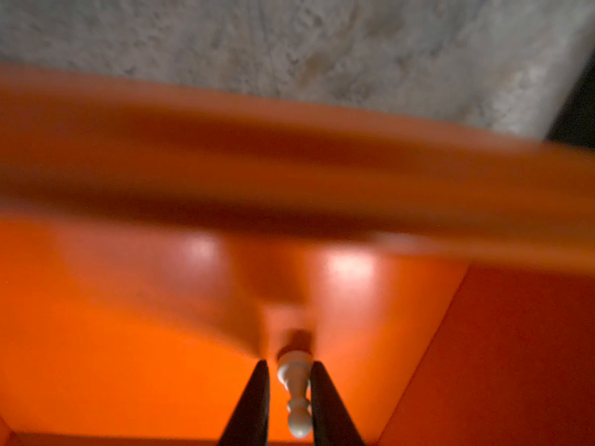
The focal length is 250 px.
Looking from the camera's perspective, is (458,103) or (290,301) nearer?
(458,103)

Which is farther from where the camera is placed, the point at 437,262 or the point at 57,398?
the point at 57,398

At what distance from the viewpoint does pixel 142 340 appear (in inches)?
3.65

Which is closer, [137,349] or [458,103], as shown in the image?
[458,103]

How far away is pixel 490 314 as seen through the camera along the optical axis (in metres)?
0.076

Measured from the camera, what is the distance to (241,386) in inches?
4.23

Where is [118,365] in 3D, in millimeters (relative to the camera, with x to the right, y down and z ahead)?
(-73, 54, 98)

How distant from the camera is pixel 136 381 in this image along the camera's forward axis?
4.05 inches

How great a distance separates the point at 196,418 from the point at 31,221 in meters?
0.103

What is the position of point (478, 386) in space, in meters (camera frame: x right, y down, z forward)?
(0.054, 0.046, 0.077)

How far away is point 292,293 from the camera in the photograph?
8.7 centimetres

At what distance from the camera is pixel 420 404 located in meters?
0.102

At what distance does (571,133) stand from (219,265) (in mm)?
102

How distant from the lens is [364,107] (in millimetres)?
66

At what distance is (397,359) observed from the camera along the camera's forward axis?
104 mm

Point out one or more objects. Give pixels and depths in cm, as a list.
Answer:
- orange tray (91,348): 9.3 cm
- white pawn (294,389): 8.5 cm

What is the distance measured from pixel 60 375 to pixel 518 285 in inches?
6.53

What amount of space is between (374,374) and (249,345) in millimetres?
56
